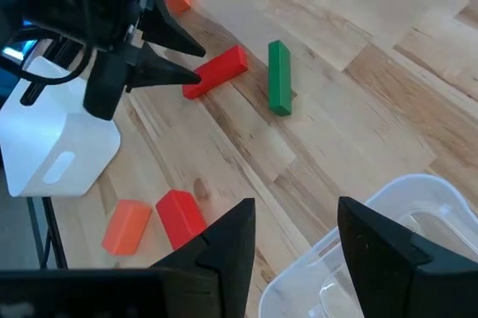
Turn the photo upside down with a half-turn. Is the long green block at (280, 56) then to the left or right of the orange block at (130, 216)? Left
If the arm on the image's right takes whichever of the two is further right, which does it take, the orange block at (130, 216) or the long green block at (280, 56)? The long green block
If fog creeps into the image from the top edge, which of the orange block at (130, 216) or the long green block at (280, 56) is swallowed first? The long green block
